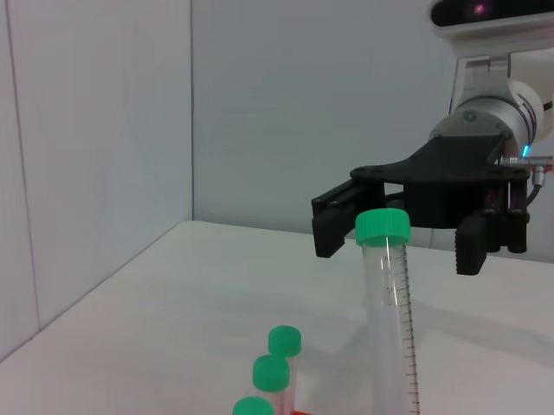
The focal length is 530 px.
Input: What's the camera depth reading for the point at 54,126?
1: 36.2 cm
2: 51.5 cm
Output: 2
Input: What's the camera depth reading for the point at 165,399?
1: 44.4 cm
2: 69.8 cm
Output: 1
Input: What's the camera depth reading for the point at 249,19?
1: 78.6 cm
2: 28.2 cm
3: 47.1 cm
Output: 1
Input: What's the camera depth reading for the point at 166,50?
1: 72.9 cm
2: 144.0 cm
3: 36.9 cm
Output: 1
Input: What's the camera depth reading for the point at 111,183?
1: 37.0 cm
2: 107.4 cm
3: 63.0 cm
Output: 3
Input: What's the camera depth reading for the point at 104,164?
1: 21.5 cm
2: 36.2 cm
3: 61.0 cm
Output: 3
